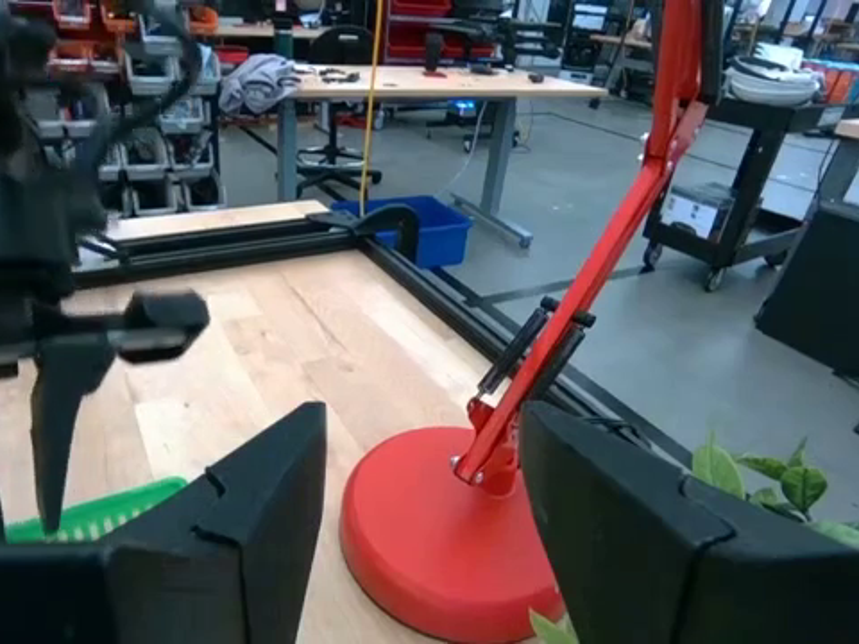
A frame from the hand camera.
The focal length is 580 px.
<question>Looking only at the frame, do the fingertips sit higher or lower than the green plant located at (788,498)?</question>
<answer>higher</answer>
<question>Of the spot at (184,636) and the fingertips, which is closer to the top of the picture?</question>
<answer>the fingertips</answer>
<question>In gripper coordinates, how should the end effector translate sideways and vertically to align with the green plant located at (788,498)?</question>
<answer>right: 0.144 m, down: 0.077 m</answer>
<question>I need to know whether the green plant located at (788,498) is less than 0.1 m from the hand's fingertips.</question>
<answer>no</answer>
